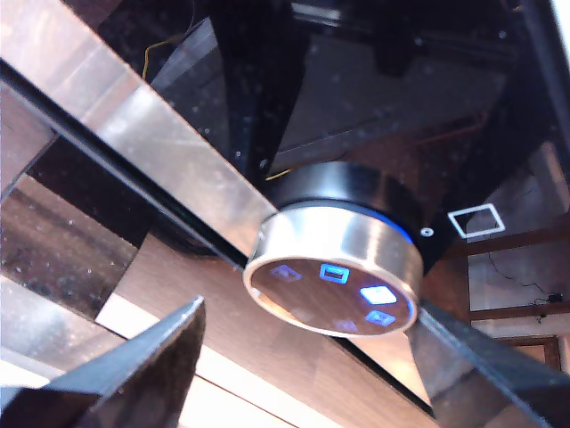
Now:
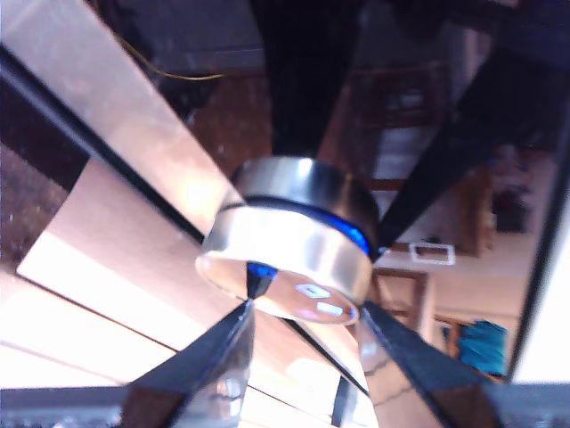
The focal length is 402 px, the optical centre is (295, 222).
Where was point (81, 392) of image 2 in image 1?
on the gripper
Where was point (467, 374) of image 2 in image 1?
on the gripper
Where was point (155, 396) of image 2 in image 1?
on the gripper
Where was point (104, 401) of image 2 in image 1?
on the gripper
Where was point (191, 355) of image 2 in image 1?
on the gripper
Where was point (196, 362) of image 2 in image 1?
on the gripper
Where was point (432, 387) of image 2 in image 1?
on the gripper
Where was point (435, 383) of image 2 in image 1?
on the gripper
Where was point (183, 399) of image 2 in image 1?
on the gripper
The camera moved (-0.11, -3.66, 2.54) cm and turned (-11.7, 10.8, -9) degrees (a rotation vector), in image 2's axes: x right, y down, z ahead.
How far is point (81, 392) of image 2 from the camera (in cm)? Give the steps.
In image 1: it moves with the camera, so can't triangulate
Estimated depth: about 6.0 cm
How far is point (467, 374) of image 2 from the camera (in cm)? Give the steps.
In image 1: it moves with the camera, so can't triangulate
Estimated depth: about 8.3 cm
